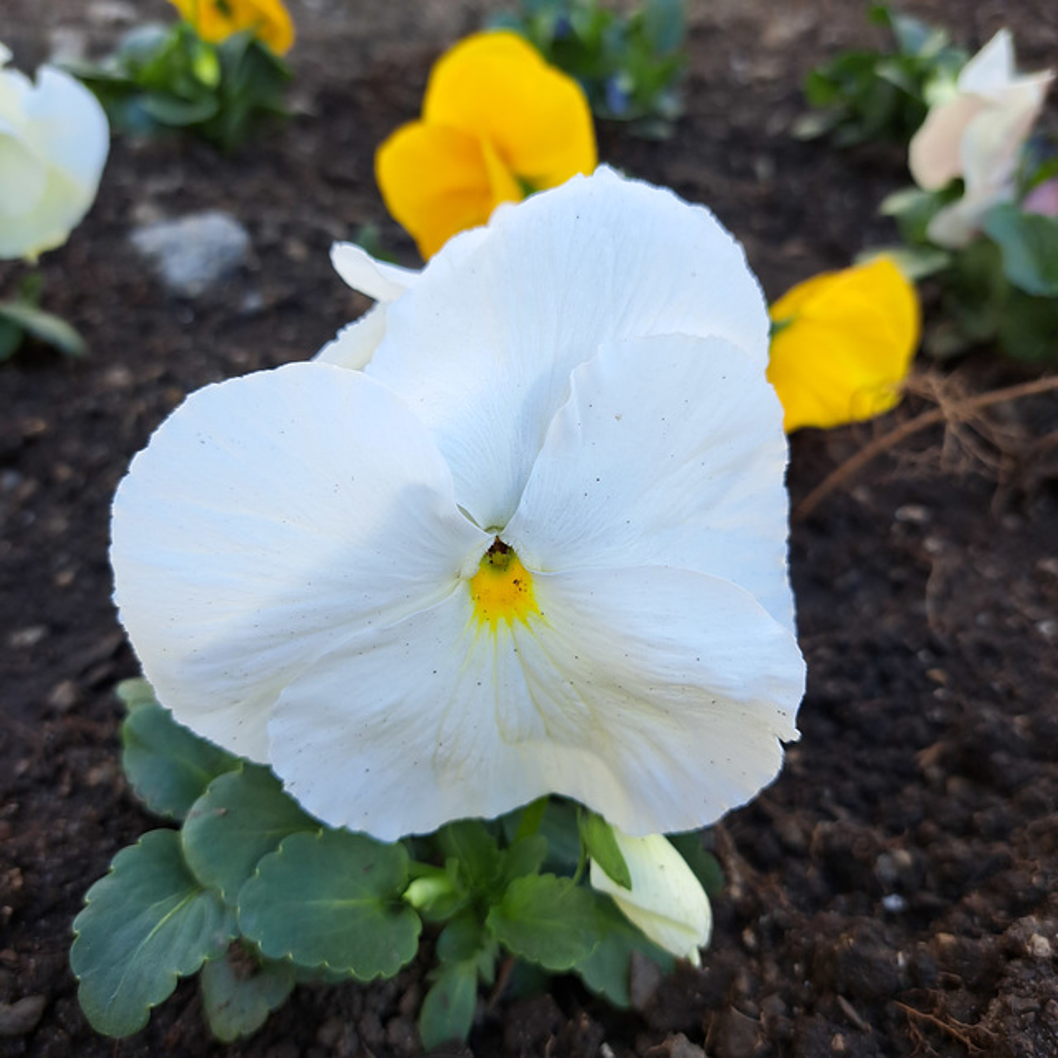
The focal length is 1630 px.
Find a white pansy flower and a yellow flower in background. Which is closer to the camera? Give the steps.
White pansy flower: pixel (490, 538), depth ≈ 18.4 cm
Yellow flower in background: pixel (483, 139), depth ≈ 33.4 cm
Depths: 18.4 < 33.4
Closer: white pansy flower
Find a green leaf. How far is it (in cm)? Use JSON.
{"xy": [144, 933], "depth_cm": 21.4}
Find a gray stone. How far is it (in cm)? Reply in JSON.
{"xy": [194, 250], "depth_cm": 40.7}
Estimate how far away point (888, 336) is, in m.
0.33
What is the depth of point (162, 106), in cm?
44.0
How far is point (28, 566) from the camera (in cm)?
31.4
